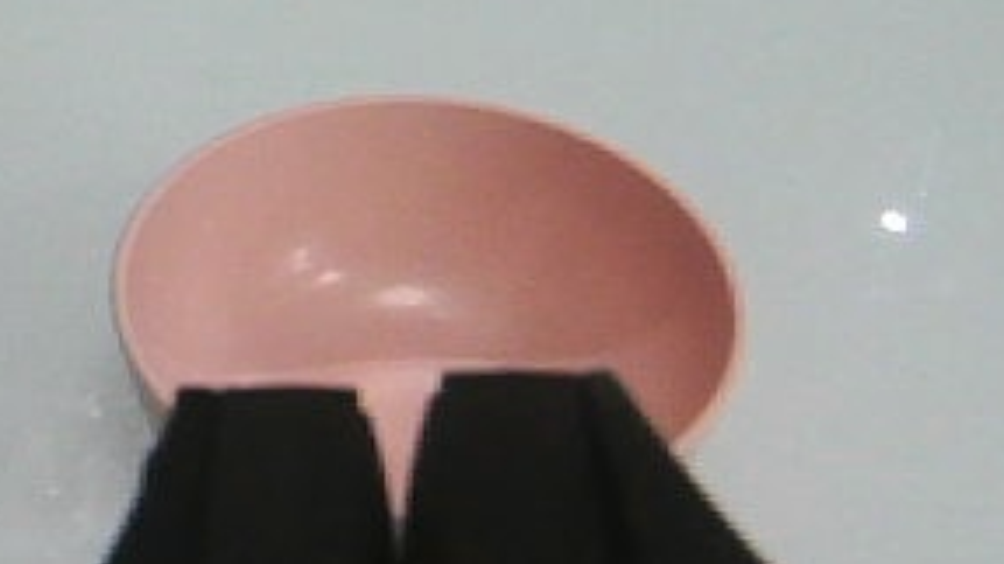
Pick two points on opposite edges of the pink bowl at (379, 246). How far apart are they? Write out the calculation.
Real size ≈ 13.1 cm
Edge pixels: (126, 349), (709, 233)
Size in the image = √((709 - 126)² + (349 - 233)²) = 594 px
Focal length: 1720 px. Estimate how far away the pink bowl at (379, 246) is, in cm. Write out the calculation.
Distance = focal length · real size / size in the image = 1720 · 13.1 / 594 = 37.9 cm
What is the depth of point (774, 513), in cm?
39.4
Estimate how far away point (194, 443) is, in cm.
10.3
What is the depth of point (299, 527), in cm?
9.5
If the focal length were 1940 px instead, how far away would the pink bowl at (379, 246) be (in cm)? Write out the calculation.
Distance = focal length · real size / size in the image = 1940 · 13.1 / 594 = 42.8 cm
